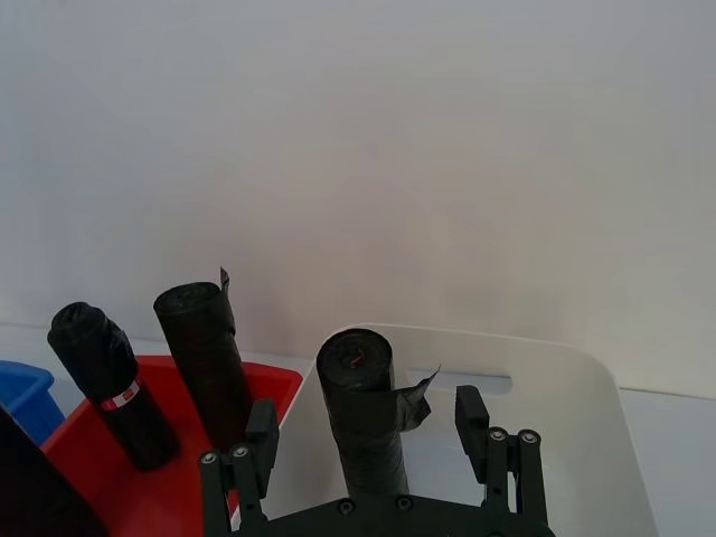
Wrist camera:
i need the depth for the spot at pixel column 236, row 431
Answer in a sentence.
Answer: Along the camera's viewing axis, the spot at pixel column 236, row 431 is 35.5 cm out.
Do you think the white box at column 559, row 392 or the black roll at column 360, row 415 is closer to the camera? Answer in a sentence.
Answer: Comparing the white box at column 559, row 392 with the black roll at column 360, row 415, the nearer to the camera is the black roll.
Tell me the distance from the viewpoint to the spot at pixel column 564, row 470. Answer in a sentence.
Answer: Measured from the camera, the spot at pixel column 564, row 470 is 32.8 cm away.
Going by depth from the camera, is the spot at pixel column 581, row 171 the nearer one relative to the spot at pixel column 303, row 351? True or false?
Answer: True
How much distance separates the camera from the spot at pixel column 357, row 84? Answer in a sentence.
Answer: The distance from the camera to the spot at pixel column 357, row 84 is 30.9 cm.
